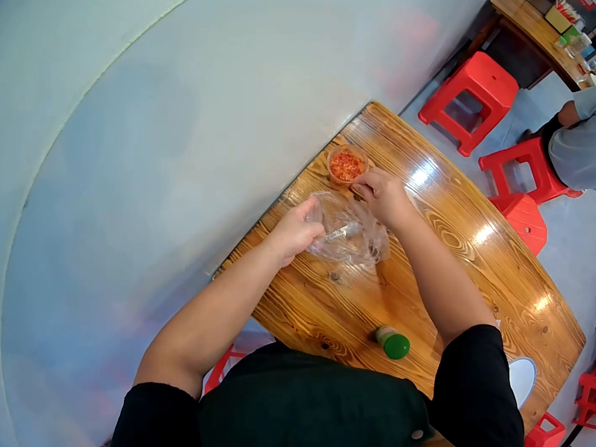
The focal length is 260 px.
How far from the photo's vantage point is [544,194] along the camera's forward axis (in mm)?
840

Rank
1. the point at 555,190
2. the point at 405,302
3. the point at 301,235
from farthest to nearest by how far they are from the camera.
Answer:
the point at 555,190 → the point at 405,302 → the point at 301,235

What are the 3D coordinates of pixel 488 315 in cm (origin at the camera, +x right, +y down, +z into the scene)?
(25.8, 12.9, 27.1)

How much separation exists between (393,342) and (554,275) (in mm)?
1976

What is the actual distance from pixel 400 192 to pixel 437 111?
1.163 metres

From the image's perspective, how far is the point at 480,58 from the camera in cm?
87.5

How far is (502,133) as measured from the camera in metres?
1.306

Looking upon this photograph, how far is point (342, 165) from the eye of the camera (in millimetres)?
531

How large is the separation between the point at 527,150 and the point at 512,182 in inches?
16.81

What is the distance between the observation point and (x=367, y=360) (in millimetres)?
497

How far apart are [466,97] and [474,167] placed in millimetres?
499

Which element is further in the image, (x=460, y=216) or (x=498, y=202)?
(x=498, y=202)

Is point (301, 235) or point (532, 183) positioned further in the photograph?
point (532, 183)

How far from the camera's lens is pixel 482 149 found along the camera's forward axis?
4.132ft

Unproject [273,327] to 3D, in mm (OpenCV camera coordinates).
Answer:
(-55, 218, 517)

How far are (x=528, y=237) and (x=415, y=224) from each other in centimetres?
94.1

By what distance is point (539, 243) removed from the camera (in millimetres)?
812

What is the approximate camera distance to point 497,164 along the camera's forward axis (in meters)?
1.134

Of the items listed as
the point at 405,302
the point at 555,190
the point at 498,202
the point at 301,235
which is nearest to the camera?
the point at 301,235

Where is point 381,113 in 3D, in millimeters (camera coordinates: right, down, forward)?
(195, -267, 567)

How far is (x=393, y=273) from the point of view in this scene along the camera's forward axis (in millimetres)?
518

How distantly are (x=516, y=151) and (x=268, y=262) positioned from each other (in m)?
1.467
